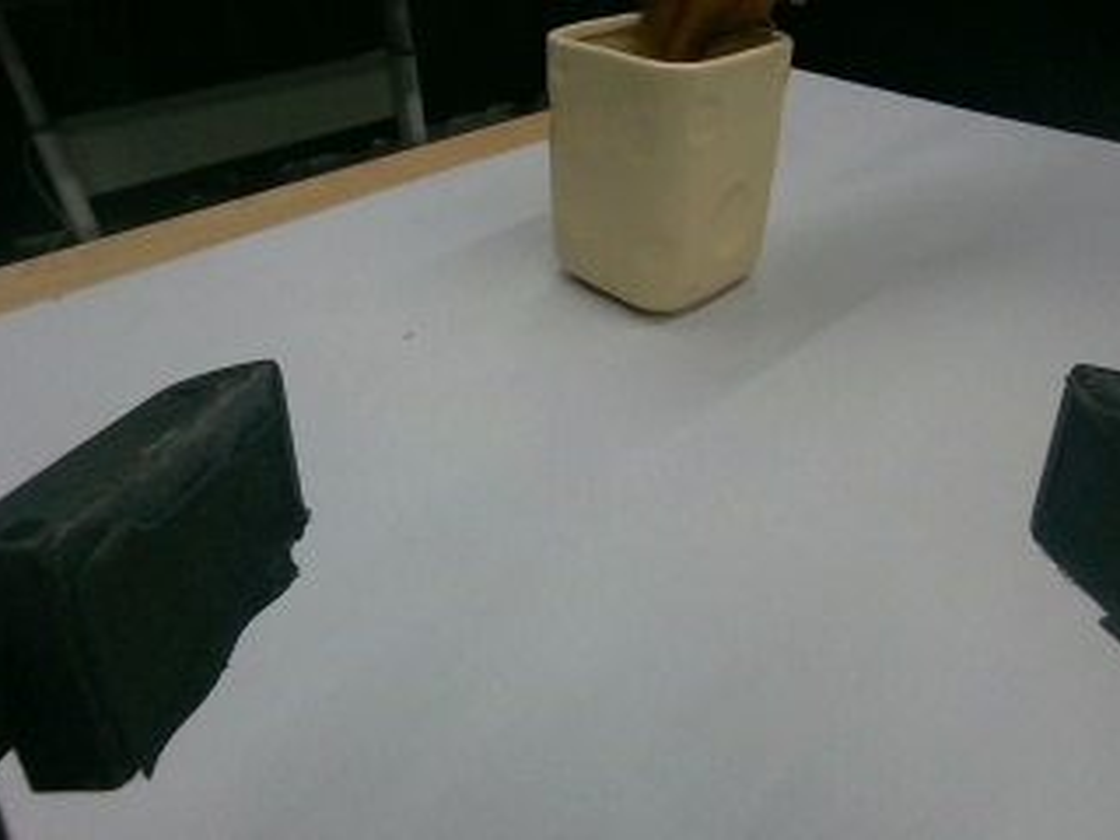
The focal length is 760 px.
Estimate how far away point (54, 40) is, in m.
1.370
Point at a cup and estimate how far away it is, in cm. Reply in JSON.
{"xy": [666, 159], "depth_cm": 29.7}
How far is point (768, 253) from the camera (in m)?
0.403
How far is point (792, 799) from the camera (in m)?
0.182
